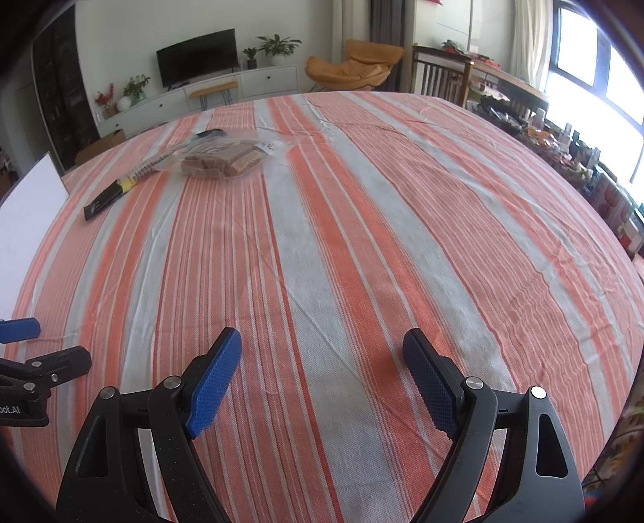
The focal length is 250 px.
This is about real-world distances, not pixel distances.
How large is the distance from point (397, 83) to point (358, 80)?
848 mm

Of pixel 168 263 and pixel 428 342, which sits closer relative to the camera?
pixel 428 342

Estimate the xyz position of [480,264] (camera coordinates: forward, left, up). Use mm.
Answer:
(149, -115, 1)

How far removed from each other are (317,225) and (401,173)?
4.40 inches

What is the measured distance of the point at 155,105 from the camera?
1.772 metres

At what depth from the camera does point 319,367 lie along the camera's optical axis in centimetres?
11.2

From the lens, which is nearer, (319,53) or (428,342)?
(428,342)

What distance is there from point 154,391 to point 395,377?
10.3 centimetres

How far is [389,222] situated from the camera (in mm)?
175

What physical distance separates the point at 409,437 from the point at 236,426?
79 millimetres

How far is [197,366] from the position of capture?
3.10 inches

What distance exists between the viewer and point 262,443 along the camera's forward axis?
0.088 meters

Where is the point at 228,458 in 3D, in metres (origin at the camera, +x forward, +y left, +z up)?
(0.082, 0.041, -0.087)

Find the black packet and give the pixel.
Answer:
(116, 190)

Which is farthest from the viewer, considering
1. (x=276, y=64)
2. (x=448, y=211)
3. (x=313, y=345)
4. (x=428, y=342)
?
(x=276, y=64)

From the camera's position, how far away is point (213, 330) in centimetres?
12.4

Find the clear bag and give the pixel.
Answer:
(221,158)

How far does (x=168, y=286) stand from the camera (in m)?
0.143

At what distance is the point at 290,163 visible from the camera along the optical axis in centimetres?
23.5
